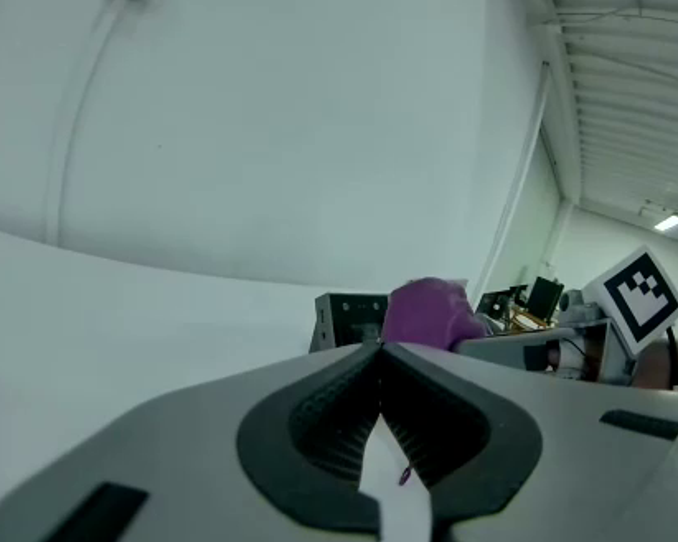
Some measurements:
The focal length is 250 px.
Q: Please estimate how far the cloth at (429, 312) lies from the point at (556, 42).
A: 2154 millimetres
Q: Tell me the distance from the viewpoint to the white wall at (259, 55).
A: 398 millimetres
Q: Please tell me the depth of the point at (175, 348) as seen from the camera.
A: 281 millimetres
